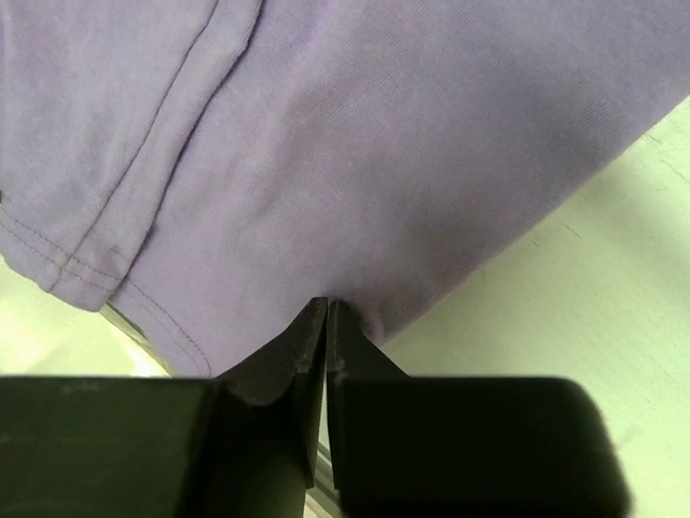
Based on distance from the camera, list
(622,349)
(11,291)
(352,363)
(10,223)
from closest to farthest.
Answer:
(352,363) < (622,349) < (10,223) < (11,291)

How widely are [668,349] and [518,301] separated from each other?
0.134 feet

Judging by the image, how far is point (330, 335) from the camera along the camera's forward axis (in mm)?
114

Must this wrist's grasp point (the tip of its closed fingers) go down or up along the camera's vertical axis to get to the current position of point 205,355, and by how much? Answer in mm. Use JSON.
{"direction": "down", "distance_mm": 24}

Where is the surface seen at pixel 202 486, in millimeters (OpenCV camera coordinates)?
(-15, 23, 44)

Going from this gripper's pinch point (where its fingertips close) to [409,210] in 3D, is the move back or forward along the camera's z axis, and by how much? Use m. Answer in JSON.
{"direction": "back", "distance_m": 0.024}

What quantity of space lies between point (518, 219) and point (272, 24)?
0.286 feet

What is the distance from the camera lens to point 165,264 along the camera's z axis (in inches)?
6.94

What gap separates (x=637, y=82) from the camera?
0.092 metres

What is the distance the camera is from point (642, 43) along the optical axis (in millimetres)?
89

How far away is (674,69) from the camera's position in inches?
3.49

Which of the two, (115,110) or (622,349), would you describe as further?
(115,110)

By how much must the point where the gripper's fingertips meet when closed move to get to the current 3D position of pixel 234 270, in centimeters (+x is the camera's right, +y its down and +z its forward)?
(-3.6, -1.5, 1.2)

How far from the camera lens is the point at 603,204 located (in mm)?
106

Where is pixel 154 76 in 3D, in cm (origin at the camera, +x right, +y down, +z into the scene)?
(-6.1, -6.1, 13.5)

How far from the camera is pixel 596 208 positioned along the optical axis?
0.107 meters

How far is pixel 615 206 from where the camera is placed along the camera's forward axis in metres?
0.106

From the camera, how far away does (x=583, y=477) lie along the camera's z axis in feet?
0.101

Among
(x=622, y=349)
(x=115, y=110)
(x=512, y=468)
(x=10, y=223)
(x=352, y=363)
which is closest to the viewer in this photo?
(x=512, y=468)

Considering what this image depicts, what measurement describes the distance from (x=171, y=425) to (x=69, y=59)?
0.161 meters

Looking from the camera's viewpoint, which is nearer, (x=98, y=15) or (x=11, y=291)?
(x=98, y=15)

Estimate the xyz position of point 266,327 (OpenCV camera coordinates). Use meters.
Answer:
(-0.031, 0.025, 0.168)

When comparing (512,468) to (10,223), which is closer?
(512,468)

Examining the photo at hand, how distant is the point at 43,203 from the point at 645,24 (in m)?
0.197

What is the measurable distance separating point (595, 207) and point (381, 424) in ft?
0.324

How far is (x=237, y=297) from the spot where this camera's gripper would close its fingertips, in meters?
0.041
